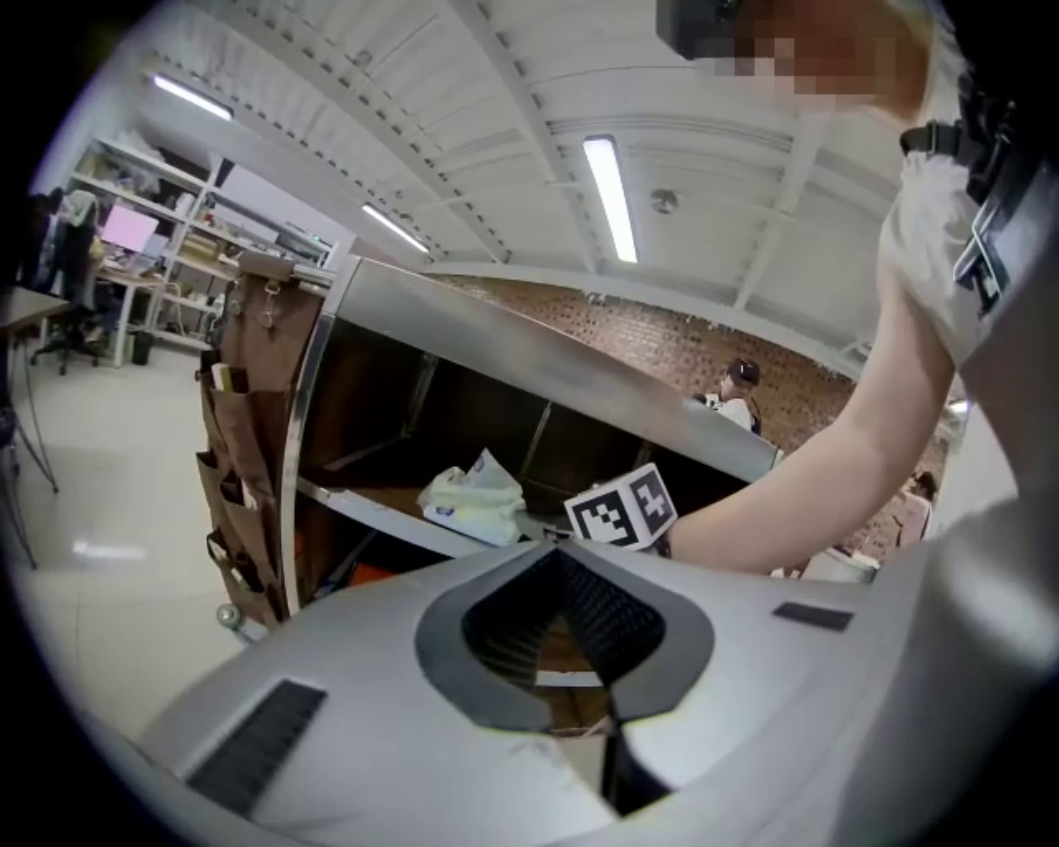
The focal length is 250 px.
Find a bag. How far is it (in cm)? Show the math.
Pixel: (469, 502)
Opposite edges: (454, 529), (511, 476)
Size in pixels = √((511 - 454)² + (529 - 476)²) = 78 px
Real size ≈ 11.0 cm
Distance = focal length · real size / size in pixels = 250 · 11.0 / 78 = 35.3 cm
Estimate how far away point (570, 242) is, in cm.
240.1
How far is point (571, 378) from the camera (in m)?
0.274
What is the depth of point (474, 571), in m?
0.077
